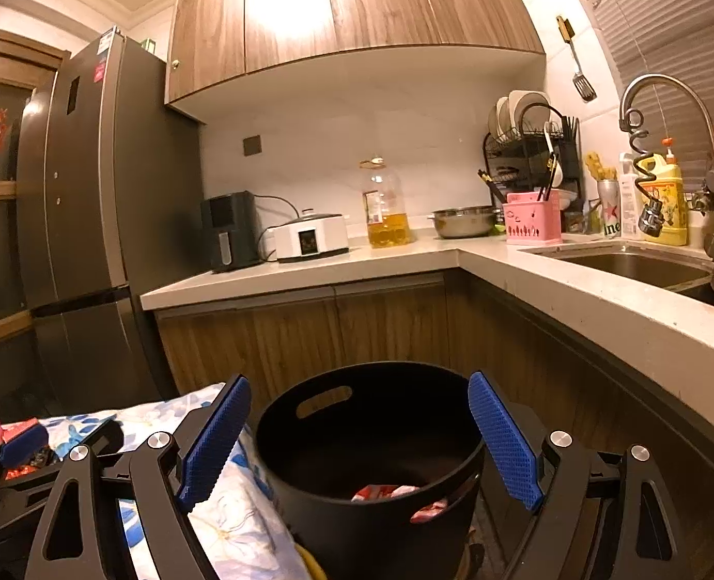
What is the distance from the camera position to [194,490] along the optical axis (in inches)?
2.50

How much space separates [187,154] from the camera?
117.6 centimetres

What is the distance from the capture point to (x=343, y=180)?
1317 mm

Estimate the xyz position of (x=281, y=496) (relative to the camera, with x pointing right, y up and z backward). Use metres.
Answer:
(-0.061, -0.164, -0.206)

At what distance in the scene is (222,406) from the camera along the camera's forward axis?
93 millimetres

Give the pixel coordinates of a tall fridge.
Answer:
[90, 213]

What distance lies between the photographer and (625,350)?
19.3 centimetres

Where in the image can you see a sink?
(637, 267)

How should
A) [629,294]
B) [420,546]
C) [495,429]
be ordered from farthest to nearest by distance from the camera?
[629,294] > [420,546] > [495,429]

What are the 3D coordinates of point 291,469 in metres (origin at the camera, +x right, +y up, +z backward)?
(-0.076, -0.206, -0.313)

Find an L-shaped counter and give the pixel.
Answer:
[570, 285]

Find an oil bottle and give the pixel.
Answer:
(386, 208)

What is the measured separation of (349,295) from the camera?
0.845 meters

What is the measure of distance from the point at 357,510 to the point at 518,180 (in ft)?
4.223

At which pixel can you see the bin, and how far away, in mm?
(363,538), 183 mm

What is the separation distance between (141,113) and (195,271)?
706 millimetres

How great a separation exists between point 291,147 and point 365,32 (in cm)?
62.4

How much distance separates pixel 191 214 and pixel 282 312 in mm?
754

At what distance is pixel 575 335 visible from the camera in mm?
321

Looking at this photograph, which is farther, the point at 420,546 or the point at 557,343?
the point at 557,343

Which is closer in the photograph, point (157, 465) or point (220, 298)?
point (157, 465)

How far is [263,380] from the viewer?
90.7 centimetres
